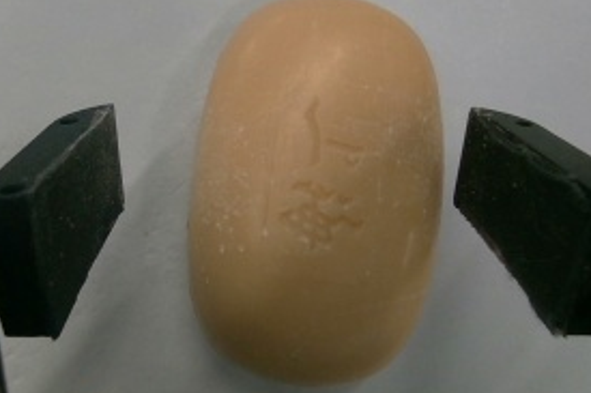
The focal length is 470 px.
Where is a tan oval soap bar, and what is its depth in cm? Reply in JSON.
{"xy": [314, 205], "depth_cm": 10.1}
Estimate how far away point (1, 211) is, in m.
0.069
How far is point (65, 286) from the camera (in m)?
0.080
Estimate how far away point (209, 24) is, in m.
0.134
